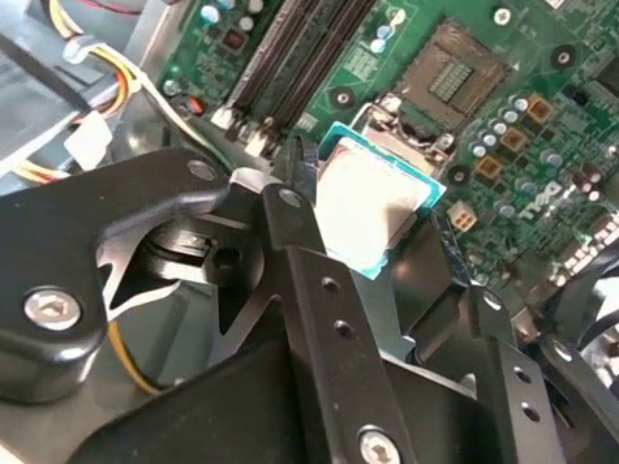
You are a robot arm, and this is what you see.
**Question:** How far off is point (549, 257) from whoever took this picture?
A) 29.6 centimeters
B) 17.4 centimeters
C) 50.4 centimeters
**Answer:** A)

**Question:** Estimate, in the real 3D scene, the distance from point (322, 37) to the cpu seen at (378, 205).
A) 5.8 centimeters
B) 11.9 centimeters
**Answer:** B)

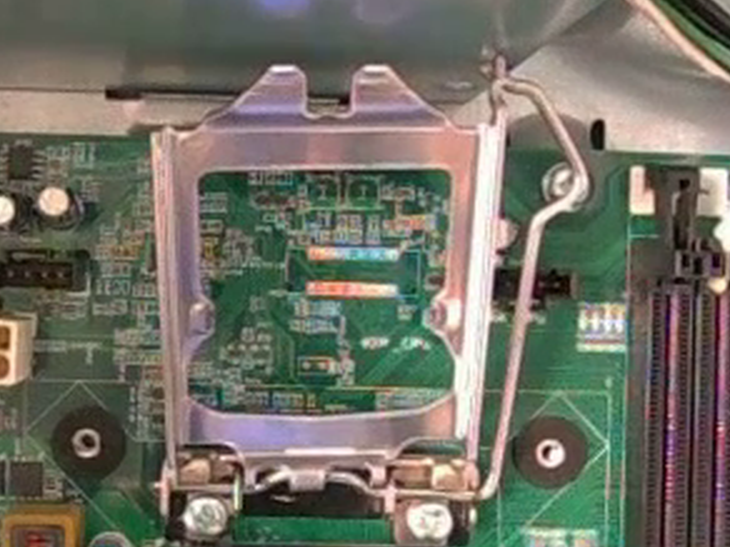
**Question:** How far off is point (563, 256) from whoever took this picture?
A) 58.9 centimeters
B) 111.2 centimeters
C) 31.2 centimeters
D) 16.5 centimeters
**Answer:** D)

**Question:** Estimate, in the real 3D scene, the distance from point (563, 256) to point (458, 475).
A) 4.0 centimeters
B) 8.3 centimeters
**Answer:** A)

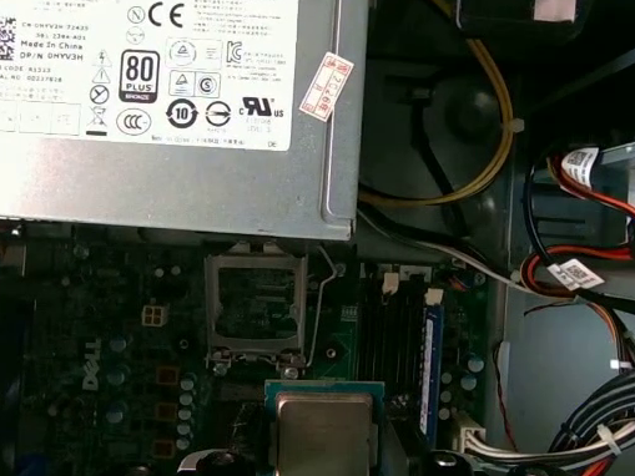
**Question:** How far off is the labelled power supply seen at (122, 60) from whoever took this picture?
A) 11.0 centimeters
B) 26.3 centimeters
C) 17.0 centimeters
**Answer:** A)

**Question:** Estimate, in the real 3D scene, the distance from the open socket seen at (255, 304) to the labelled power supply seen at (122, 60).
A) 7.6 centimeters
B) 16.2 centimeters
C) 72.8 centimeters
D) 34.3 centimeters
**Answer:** B)

